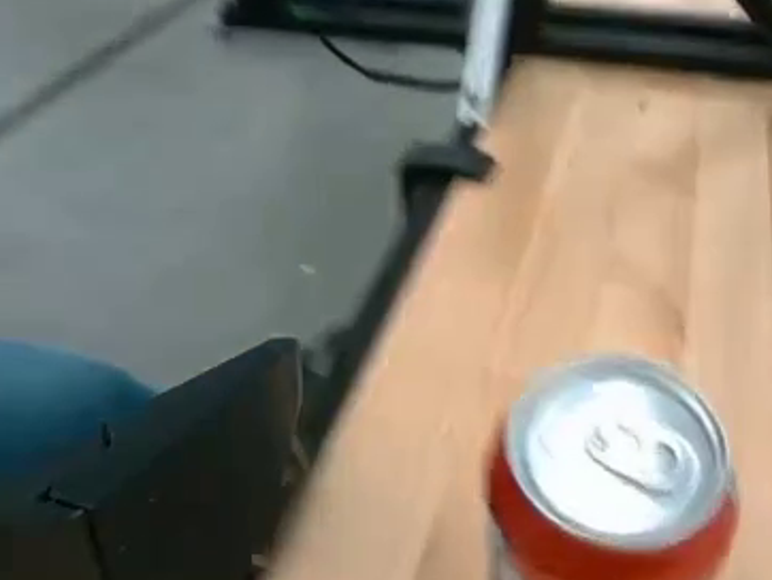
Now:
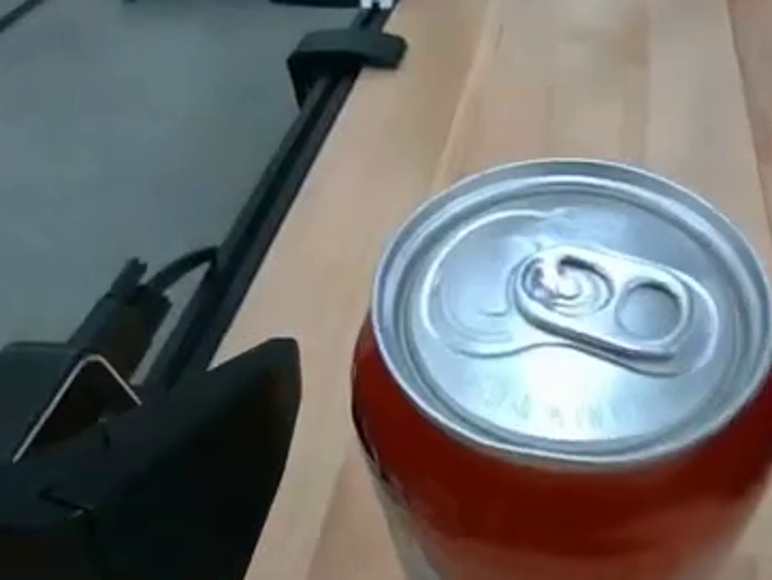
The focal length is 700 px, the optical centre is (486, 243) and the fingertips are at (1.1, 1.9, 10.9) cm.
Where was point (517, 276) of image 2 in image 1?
[590, 432]
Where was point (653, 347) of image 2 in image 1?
[659, 483]
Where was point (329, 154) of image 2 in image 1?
[430, 259]
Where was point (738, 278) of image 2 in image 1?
[713, 443]
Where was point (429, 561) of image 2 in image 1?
out of view
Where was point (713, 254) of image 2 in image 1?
[702, 427]
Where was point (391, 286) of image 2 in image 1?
[518, 425]
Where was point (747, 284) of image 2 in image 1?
[717, 447]
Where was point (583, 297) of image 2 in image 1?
[623, 449]
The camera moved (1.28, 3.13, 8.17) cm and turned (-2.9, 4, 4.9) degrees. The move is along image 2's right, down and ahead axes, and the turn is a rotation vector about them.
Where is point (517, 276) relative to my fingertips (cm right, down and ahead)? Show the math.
In image 1: (590, 432)
Lens distortion: small
With the camera's turn undone = (590, 432) rotated by (2.9, -4, -4.9) degrees = (553, 386)
Disparity in y = 386 - 276 = 110 px
Pixels from centre = 386 - 243 = 143 px
Depth = (focal length * move down - pixels from centre * move ahead) / disparity = (700 * 3.13 - 143 * 8.17) / 110 = (2191 - 1168.31) / 110 = 1022.69 / 110 = 9.3 cm
Right of the camera = (x - centre x) * depth / focal length = (517 - 486) * 9.3 / 700 = 0.4 cm
Down from the camera = (y - centre y) * depth / focal length = (276 - 243) * 9.3 / 700 = 0.4 cm
Offset = (right, down, depth) - fingertips = (0.4, 0.4, 9.3) - (1.1, 1.9, 10.9) = (-0.7, -1.5, -1.6) cm
Is that point where the fingertips would close? no
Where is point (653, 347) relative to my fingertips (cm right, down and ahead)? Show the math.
In image 1: (659, 483)
Lens distortion: small
With the camera's turn undone = (659, 483) rotated by (2.9, -4, -4.9) degrees = (623, 428)
Disparity in y = 428 - 347 = 81 px
Pixels from centre = 428 - 243 = 185 px
Depth = (focal length * move down - pixels from centre * move ahead) / disparity = (700 * 3.13 - 185 * 8.17) / 81 = (2191 - 1511.45) / 81 = 679.55 / 81 = 8.4 cm
Right of the camera = (x - centre x) * depth / focal length = (653 - 486) * 8.4 / 700 = 2.0 cm
Down from the camera = (y - centre y) * depth / focal length = (347 - 243) * 8.4 / 700 = 1.2 cm
Offset = (right, down, depth) - fingertips = (2.0, 1.2, 8.4) - (1.1, 1.9, 10.9) = (0.9, -0.7, -2.5) cm
Is that point where the fingertips would close? maybe
